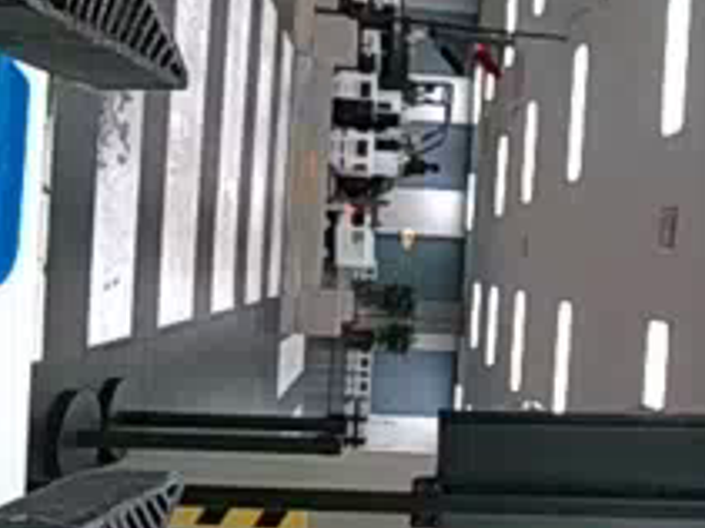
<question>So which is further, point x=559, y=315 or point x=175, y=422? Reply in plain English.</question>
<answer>It's point x=559, y=315.</answer>
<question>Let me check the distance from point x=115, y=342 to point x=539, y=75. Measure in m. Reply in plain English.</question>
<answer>6.74 m</answer>
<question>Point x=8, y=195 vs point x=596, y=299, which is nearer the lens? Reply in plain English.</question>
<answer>Point x=8, y=195.</answer>
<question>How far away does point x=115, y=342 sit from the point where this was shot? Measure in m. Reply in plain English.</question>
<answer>Maybe 2.74 m.</answer>
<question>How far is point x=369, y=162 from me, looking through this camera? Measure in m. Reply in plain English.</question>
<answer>9.53 m.</answer>
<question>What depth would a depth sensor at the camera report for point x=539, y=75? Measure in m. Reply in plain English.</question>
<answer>Somewhere near 8.23 m.</answer>
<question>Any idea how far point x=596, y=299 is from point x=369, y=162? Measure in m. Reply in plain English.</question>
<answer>About 4.63 m apart.</answer>
